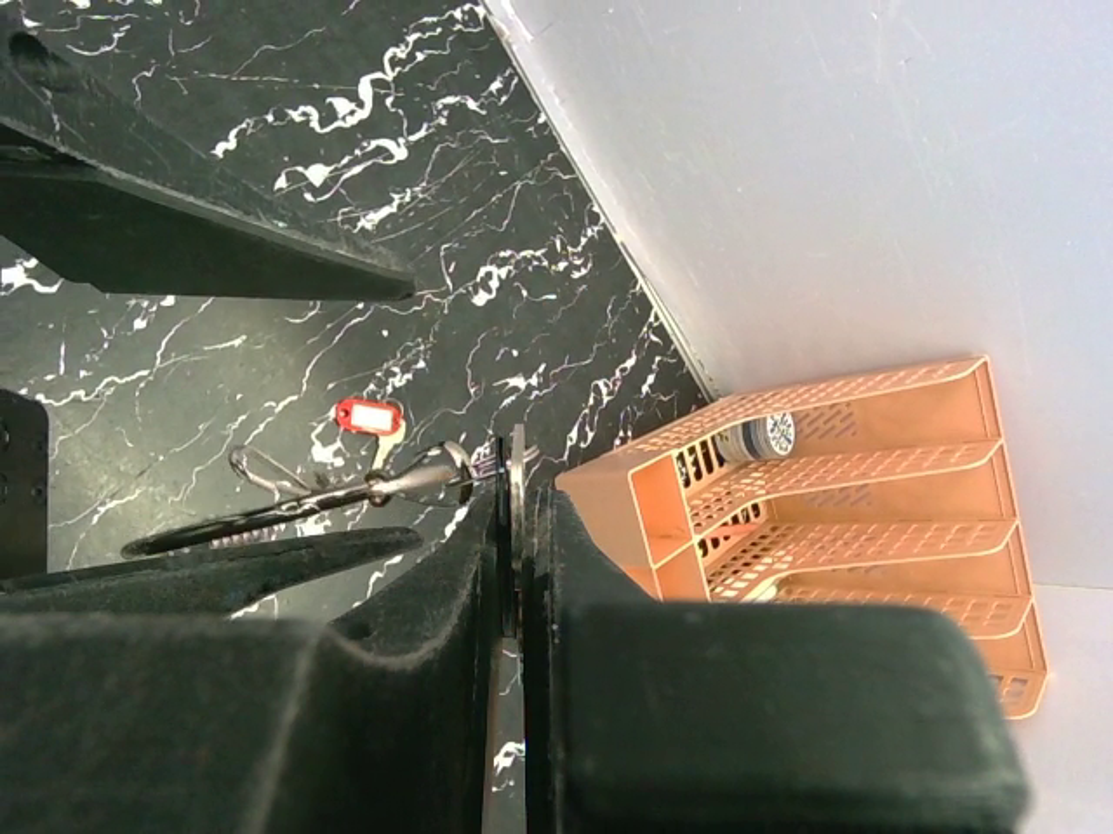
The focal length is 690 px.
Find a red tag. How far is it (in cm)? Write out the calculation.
Pixel: (357, 416)
Opposite edges: (334, 412), (403, 422)
Span in the image = sqrt((403 - 334)^2 + (422 - 412)^2) = 70 px
Actual span: about 5.0 cm
Distance from the camera = focal length * actual span / span in the image = 690 * 5.0 / 70 = 49.3 cm
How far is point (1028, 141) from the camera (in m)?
0.508
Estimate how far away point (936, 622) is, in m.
0.038
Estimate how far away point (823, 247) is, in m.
0.641
